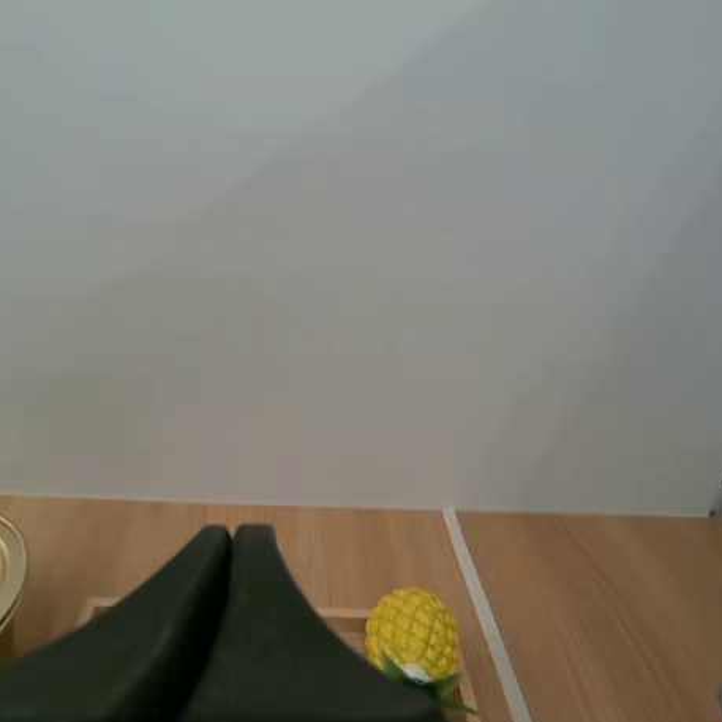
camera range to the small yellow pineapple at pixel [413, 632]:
36.8 centimetres
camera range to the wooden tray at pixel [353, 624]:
43.2 centimetres
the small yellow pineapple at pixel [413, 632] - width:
5.6 centimetres
